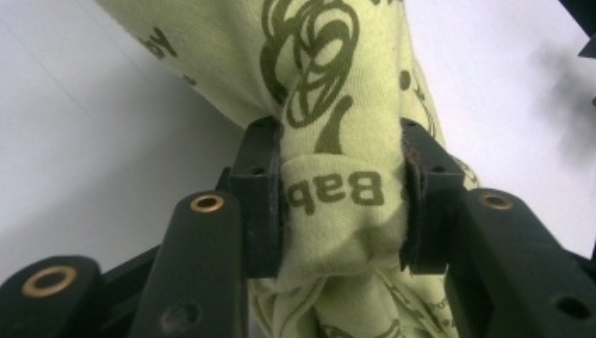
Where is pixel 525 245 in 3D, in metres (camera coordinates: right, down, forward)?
(0.041, 0.014, 0.065)

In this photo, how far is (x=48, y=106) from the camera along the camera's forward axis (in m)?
0.15

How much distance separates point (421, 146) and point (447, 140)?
17.0cm

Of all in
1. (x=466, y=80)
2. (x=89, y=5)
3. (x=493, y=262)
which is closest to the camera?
(x=493, y=262)

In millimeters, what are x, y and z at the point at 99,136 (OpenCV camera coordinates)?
(-81, -13, 153)

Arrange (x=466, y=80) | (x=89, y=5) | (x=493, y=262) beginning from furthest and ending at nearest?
(x=466, y=80)
(x=89, y=5)
(x=493, y=262)

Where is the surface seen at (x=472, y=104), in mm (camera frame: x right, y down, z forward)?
(131, -48, 271)

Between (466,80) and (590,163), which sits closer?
(466,80)

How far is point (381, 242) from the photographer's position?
8.3 cm

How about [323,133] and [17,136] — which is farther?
[17,136]

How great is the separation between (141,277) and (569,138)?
0.37 metres

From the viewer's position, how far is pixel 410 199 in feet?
0.28

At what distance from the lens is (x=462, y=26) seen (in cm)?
29.8

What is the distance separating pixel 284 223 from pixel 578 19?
48.8 centimetres

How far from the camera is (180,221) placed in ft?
0.24

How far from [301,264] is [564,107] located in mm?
355

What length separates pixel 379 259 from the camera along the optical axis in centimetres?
8.5

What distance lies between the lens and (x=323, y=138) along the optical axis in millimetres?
84

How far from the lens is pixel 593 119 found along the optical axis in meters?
0.34

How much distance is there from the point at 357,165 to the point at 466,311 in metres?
0.04

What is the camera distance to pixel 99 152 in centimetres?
15.1

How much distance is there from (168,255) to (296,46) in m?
0.05

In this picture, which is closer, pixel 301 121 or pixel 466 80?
pixel 301 121
